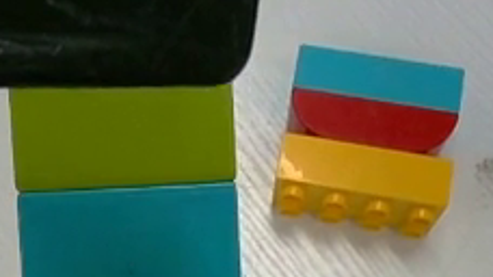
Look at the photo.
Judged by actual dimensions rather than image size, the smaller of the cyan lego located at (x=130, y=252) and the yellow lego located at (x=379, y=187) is the cyan lego.
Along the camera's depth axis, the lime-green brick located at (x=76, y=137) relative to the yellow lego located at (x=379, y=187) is closer.
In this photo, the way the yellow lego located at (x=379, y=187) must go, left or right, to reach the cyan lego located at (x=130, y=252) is left.
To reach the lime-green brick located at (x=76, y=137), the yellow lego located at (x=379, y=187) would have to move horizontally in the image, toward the left.
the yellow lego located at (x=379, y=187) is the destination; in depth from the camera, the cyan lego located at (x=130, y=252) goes farther
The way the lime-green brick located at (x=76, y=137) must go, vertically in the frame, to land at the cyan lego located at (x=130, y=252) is down.
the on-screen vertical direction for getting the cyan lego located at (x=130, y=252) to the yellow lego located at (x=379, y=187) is up
